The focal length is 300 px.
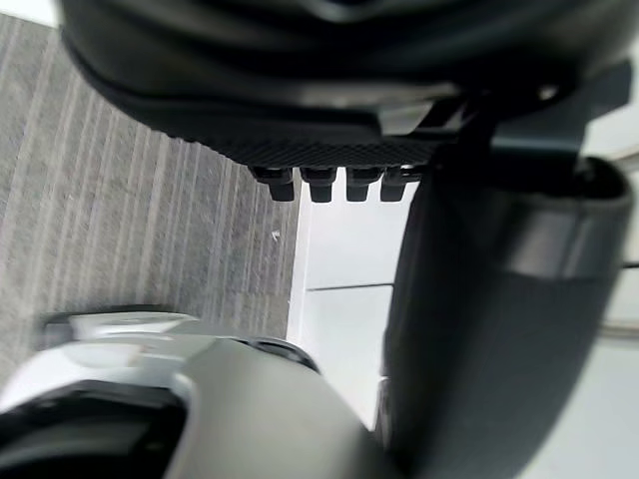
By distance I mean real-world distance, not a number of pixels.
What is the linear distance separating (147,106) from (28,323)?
0.654 m

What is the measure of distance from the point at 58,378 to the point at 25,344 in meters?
0.598

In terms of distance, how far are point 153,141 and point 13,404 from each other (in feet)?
2.050

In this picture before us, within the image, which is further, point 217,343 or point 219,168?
point 219,168

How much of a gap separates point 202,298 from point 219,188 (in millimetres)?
225

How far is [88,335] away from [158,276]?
14.3 cm

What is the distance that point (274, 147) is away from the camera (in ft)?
0.220

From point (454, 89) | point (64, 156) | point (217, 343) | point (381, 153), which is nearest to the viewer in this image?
point (454, 89)

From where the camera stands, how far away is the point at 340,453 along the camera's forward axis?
0.063 m

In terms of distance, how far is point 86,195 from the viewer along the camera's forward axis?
20.55 inches

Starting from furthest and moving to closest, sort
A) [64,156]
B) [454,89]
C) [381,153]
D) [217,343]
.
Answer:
[64,156]
[217,343]
[381,153]
[454,89]

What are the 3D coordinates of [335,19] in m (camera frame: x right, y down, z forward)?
(0.000, -0.032, 0.041)

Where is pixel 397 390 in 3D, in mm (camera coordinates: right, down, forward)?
(13, 29, 61)

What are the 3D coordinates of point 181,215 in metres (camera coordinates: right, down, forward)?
(-0.298, -0.072, 0.576)

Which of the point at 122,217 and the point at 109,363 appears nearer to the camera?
the point at 109,363

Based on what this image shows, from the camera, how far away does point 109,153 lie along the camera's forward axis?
21.25 inches

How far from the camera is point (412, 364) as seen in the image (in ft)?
0.186

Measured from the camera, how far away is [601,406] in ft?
0.407

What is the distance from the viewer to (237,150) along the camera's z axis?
0.227ft

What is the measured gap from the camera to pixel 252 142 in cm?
6.4

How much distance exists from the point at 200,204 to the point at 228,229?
0.233 ft

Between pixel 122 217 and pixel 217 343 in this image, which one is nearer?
pixel 217 343

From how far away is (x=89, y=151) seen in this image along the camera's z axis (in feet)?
1.734
